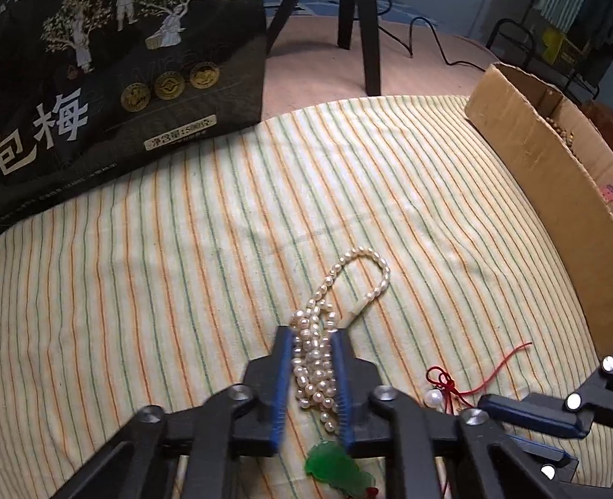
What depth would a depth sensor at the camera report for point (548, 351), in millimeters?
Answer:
Point (548, 351) sits about 120 mm away.
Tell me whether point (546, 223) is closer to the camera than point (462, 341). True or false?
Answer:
False.
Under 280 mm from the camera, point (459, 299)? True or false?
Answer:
True.
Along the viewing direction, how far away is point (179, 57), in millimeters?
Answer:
118 mm from the camera.
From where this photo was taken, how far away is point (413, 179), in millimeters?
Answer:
Depth: 170 mm.
